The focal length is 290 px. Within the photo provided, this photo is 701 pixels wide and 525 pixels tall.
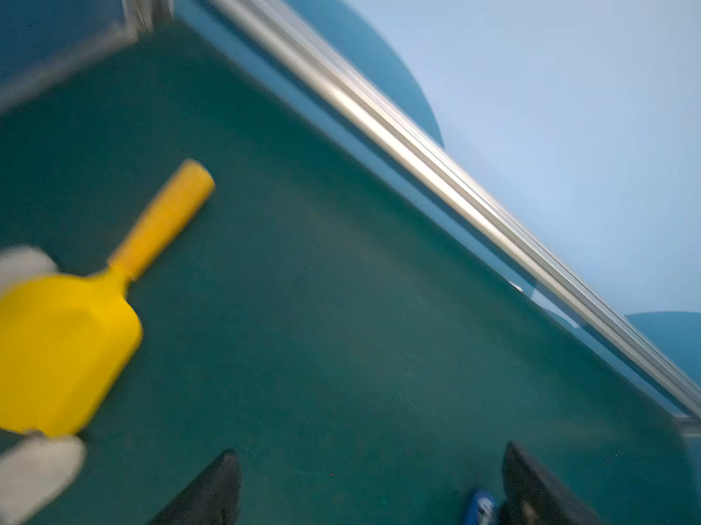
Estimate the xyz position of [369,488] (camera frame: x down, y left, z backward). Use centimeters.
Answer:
(18.4, -1.7, -24.2)

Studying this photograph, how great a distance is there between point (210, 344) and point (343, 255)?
15.4 cm

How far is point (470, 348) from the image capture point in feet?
1.21

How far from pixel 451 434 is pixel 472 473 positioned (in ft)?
0.15

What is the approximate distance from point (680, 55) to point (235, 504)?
40.8 centimetres

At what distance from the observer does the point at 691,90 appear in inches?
9.80

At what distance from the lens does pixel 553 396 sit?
414mm

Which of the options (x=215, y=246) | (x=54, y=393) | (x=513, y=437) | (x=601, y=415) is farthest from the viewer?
(x=601, y=415)

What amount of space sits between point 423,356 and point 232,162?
0.28m

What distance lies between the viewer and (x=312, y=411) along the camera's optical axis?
0.809 feet

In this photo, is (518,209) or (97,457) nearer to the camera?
(97,457)

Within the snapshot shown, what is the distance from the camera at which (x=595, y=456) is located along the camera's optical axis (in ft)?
1.34

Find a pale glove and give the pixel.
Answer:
(18, 481)

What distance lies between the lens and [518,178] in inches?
13.85

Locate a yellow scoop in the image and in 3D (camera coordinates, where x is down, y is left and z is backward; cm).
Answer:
(45, 355), at (5.0, 17.6, -17.8)

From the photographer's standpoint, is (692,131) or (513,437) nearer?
(692,131)

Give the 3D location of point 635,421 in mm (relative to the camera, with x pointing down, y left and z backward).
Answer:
(282, -543, -505)

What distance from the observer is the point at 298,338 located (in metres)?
0.27

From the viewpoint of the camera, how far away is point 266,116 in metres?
0.35
